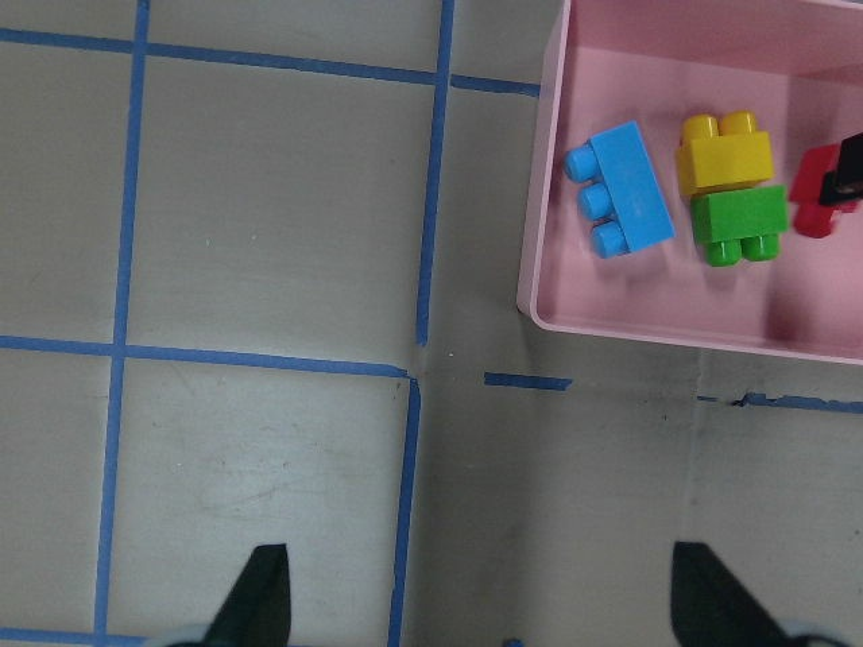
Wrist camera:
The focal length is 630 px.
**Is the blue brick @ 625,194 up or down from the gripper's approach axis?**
Up

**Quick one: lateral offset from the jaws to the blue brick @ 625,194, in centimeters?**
Right: 13.2 cm

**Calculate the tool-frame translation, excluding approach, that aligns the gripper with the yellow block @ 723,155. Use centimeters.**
Right: 20.9 cm and up: 15.2 cm

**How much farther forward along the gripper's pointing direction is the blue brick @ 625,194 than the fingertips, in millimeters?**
341 mm

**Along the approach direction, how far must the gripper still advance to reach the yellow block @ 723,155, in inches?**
13.6 in

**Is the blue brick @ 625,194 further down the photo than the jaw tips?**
No

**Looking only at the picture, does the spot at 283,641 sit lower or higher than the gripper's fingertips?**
Lower

